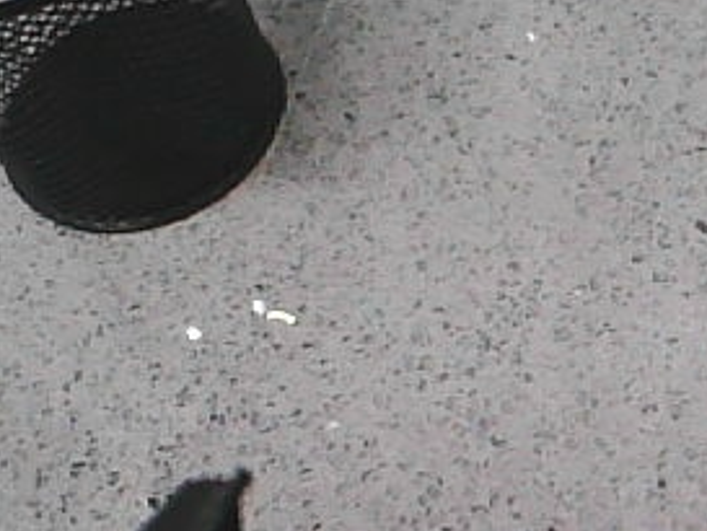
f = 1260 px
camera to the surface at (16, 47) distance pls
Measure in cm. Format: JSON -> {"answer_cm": 28.8}
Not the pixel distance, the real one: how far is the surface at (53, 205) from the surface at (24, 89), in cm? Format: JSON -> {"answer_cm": 5.9}
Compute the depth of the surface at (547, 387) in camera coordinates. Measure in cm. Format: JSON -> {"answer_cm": 30.7}
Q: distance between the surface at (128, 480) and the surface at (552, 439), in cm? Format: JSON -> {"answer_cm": 10.3}
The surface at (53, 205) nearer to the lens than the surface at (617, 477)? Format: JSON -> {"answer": false}
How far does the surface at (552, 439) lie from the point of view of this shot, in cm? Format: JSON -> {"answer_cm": 30.0}
